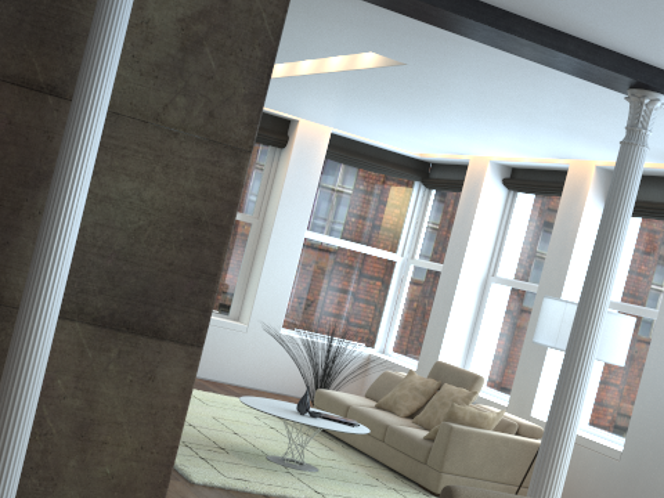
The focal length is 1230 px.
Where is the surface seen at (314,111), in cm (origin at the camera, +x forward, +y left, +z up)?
(1231, 17, 137)

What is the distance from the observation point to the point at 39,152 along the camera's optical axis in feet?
18.8

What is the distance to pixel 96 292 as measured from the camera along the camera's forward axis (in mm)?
5880

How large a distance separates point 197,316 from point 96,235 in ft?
2.13

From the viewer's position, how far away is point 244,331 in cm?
1345

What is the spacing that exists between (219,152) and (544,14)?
5.66ft

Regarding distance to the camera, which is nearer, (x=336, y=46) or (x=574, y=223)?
(x=336, y=46)

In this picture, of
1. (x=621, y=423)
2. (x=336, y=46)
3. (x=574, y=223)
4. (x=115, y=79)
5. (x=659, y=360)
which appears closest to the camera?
(x=115, y=79)

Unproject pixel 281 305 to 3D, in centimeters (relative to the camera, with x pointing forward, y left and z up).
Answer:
(1360, 56, -62)

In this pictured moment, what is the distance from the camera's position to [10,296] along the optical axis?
5720 mm

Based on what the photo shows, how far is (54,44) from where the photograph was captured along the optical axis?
5.70 meters

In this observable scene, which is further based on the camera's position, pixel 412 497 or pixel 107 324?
pixel 412 497

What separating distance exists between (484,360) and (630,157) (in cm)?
604

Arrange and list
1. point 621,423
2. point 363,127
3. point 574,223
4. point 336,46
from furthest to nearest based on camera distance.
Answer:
point 363,127 → point 574,223 → point 621,423 → point 336,46

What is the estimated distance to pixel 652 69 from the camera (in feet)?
21.4

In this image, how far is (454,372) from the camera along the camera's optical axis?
1093cm

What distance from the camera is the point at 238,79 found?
6071 mm

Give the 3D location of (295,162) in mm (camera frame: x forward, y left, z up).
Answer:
(13516, 402, 945)

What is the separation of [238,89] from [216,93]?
0.12 metres

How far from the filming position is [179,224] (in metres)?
6.01

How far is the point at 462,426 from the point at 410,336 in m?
4.59

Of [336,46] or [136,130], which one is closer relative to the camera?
[136,130]

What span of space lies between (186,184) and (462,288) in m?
7.08
